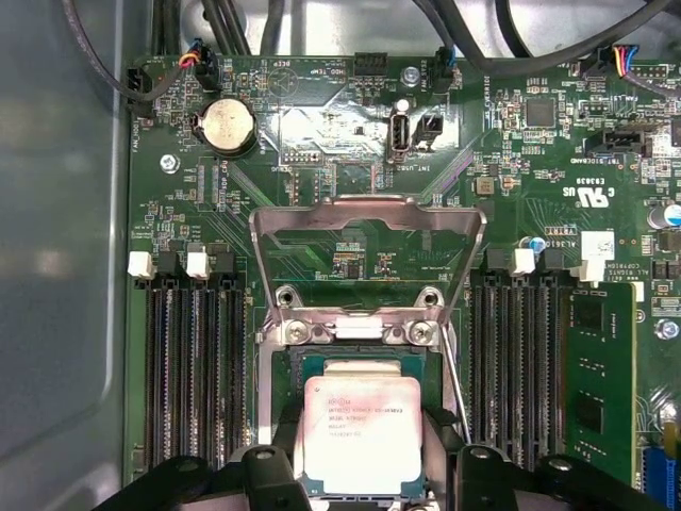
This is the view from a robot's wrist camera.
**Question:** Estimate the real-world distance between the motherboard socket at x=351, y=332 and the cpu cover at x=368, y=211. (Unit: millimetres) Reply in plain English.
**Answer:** In the real scene, the motherboard socket at x=351, y=332 and the cpu cover at x=368, y=211 are separated by 47 mm, point to point.

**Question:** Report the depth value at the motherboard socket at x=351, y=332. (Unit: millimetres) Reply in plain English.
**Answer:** The camera sees the motherboard socket at x=351, y=332 at a depth of 161 mm.

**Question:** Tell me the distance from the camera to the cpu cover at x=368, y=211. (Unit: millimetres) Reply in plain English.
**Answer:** From where the picture was taken, the cpu cover at x=368, y=211 is about 165 mm away.

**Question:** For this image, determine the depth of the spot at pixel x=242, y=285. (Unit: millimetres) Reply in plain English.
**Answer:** From the viewpoint of this photo, the spot at pixel x=242, y=285 is 164 mm away.

